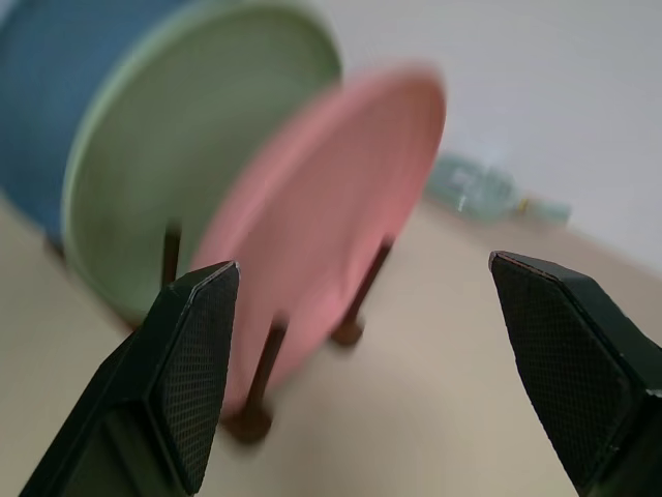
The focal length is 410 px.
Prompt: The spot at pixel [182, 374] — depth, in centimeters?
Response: The camera is separated from the spot at pixel [182, 374] by 6.6 cm.

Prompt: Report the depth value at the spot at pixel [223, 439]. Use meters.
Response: Seen from the camera, the spot at pixel [223, 439] lies at a depth of 0.223 m.

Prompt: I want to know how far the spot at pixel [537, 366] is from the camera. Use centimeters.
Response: The spot at pixel [537, 366] has a depth from the camera of 8.0 cm.

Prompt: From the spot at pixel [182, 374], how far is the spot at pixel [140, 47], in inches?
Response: The spot at pixel [140, 47] lies at a distance from the spot at pixel [182, 374] of about 4.8 in.

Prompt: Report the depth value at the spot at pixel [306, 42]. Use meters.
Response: The distance from the camera to the spot at pixel [306, 42] is 0.205 m.

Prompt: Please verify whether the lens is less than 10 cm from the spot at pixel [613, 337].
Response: yes

